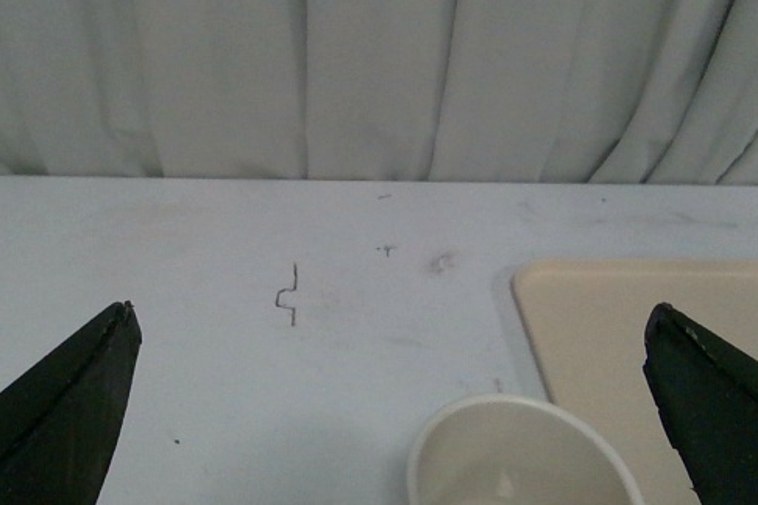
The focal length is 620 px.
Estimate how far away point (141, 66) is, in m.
0.546
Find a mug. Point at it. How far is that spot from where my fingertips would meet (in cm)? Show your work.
Where the fingertips would meet: pixel (376, 308), depth ≈ 10.2 cm
Mug: pixel (526, 480), depth ≈ 31.9 cm
Ahead = object depth − fingertip depth = 31.9 − 10.2 = 21.7 cm
Right of the fingertips ≈ 9.7 cm
Down from the fingertips ≈ 13.6 cm
Total distance = √(ahead² + right² + down²) = √(21.7² + 9.7² + 13.6²) = 27.4 cm
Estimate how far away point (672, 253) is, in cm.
53.2
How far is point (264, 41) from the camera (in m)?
0.522
